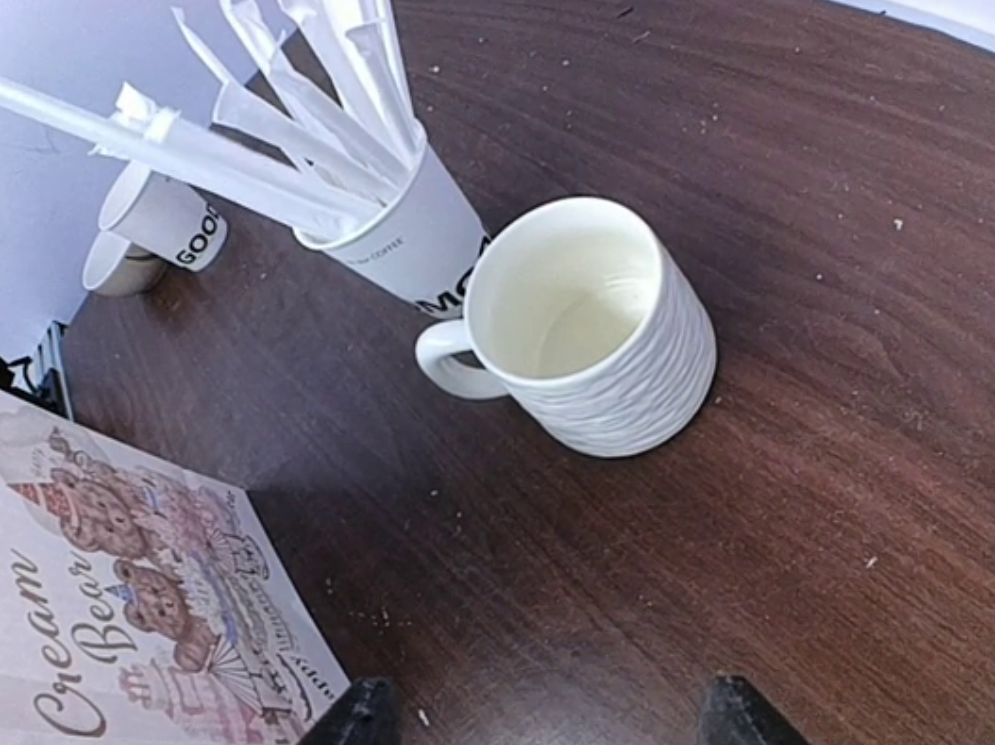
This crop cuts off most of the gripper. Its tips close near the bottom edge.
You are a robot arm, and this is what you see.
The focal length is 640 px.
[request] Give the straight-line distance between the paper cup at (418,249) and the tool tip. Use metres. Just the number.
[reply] 0.269
